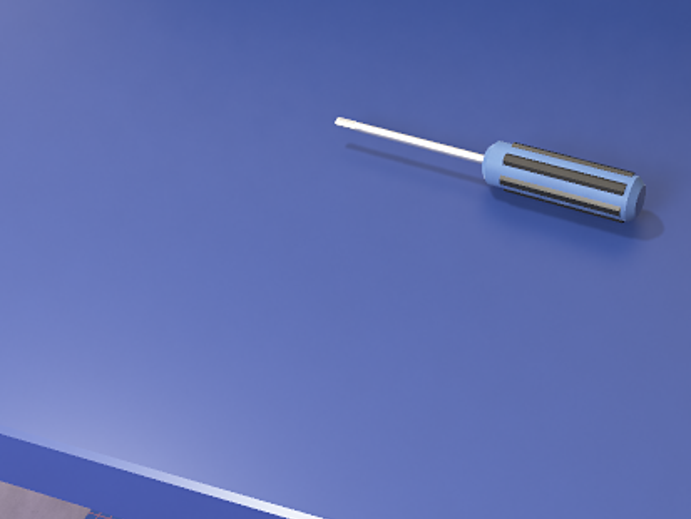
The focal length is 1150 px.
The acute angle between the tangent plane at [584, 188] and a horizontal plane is 67 degrees.
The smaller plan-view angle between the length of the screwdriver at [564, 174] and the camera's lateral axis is 31 degrees.
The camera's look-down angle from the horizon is 37 degrees.
